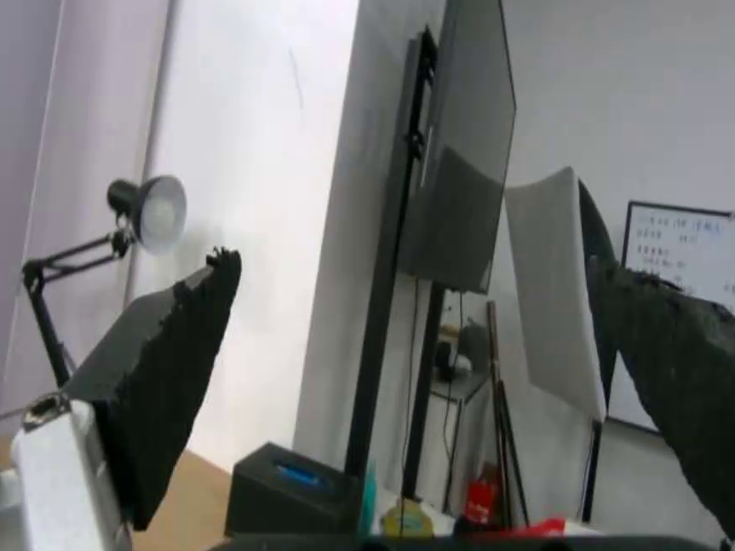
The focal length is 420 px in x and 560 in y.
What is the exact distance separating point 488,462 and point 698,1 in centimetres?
245.7

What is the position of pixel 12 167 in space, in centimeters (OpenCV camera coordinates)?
(-94.9, -21.7, 112.7)

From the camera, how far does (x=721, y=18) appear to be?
2.268 meters

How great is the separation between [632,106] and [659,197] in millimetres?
446

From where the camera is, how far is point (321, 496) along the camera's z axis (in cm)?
69.9

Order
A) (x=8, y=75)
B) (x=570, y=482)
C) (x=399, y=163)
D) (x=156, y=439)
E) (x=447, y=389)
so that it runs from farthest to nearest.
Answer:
(x=570, y=482), (x=447, y=389), (x=8, y=75), (x=399, y=163), (x=156, y=439)

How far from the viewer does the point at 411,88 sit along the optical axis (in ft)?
2.811

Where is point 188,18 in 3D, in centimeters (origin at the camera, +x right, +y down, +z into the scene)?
(-43.5, -47.0, 101.2)

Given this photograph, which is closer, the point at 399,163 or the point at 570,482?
the point at 399,163

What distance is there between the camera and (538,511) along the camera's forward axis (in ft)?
8.578

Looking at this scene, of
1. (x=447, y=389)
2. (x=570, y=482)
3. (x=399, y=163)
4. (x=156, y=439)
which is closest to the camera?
(x=156, y=439)

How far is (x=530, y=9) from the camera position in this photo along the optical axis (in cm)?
273.8

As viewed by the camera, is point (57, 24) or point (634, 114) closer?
point (57, 24)

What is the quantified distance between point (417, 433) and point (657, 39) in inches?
92.47

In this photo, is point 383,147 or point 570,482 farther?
point 570,482

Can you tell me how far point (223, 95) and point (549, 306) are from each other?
51.11 inches

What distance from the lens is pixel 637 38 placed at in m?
2.444

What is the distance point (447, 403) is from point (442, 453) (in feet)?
0.599

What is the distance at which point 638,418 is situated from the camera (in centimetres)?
225.8

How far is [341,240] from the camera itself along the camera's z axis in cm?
91.6

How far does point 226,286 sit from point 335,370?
880 mm

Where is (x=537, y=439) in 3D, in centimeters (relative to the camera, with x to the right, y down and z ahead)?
(108.9, 78.4, 262.8)

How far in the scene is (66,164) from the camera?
113.7 cm
